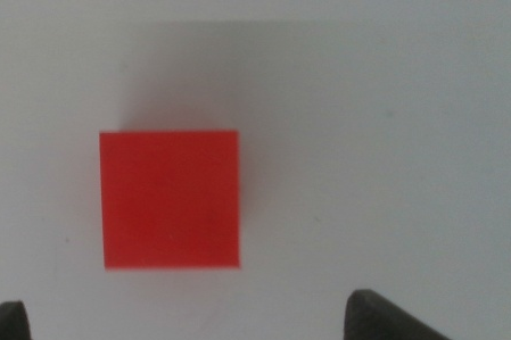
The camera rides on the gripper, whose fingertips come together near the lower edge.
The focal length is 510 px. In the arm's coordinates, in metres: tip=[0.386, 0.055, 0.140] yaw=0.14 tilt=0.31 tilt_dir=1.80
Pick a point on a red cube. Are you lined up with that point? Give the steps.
Red cube: at (171, 199)
Where the gripper would land: (196, 276)
Gap right in the image ~ -0.008 m
Gap up in the image ~ 0.027 m
Image right, in the arm's axes = (cos(yaw), sin(yaw)) = (cos(0.14), sin(0.14)) = (0.990, 0.140)
Image up, in the arm's axes = (-sin(yaw), cos(yaw)) = (-0.140, 0.990)
Move = gap right * image right + gap up * image up = -0.008 * (0.990, 0.140) + 0.027 * (-0.140, 0.990) = (-0.012, 0.026) m
New position = tip + move = (0.386, 0.055) + (-0.012, 0.026) = (0.374, 0.081) m
Distance to move = sqrt((-0.012)**2 + 0.026**2) = 0.029 m
Lined up (within 0.02 m)? 0.029 >= 0.02, so no
